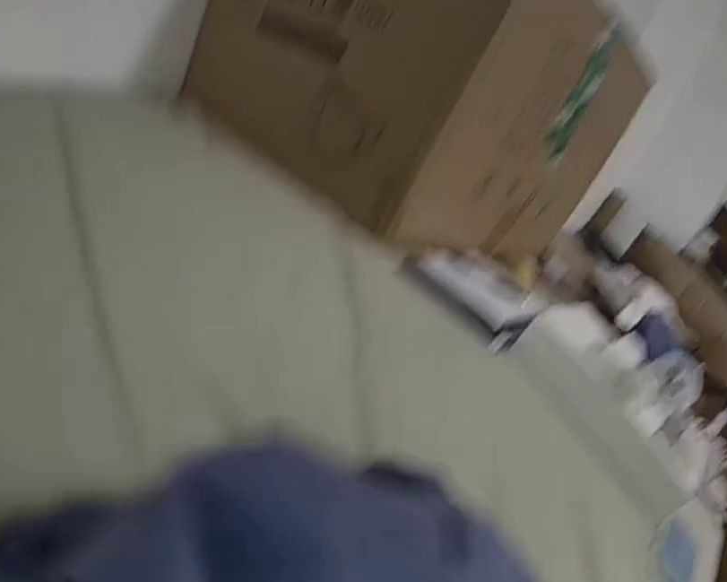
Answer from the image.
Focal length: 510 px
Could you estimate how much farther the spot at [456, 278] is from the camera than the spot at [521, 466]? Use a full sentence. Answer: Taking the spot at [521, 466] as the reference, the spot at [456, 278] is farther away by 10.8 inches.
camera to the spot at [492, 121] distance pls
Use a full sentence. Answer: In camera coordinates, the spot at [492, 121] has a depth of 25.5 inches.
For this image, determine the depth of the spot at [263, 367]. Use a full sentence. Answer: The range from the camera to the spot at [263, 367] is 13.7 inches.
